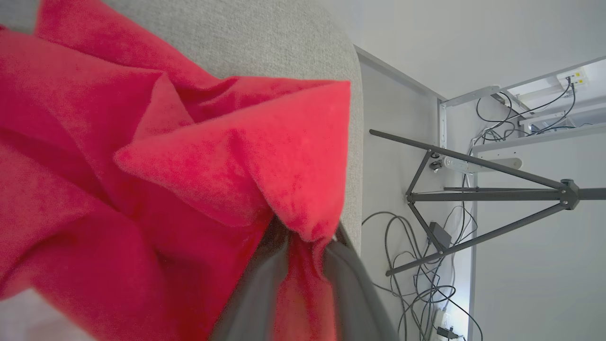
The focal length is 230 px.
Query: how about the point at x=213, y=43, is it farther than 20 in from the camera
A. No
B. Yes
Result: A. No
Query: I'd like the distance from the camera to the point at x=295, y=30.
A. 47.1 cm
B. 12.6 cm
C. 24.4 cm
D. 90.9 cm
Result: C. 24.4 cm
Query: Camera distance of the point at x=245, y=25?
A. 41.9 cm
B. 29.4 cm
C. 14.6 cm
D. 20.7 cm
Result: D. 20.7 cm
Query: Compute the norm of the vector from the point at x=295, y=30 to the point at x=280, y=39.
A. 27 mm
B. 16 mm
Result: A. 27 mm
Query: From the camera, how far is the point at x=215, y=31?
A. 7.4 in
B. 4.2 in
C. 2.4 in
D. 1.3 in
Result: A. 7.4 in
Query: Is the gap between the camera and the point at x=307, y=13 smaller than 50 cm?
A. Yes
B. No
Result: A. Yes
